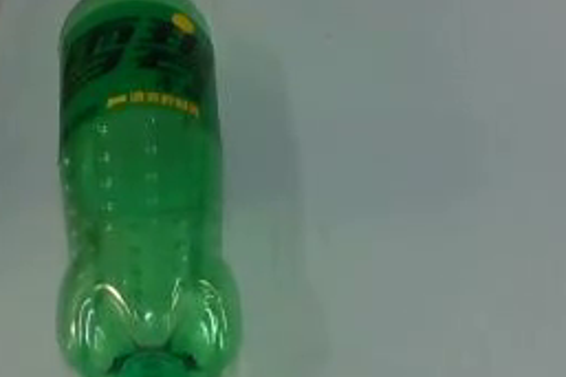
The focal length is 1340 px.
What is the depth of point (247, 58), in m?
0.58
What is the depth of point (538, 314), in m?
0.49
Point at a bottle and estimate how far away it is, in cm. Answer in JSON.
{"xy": [148, 307], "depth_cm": 43.9}
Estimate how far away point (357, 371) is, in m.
0.47
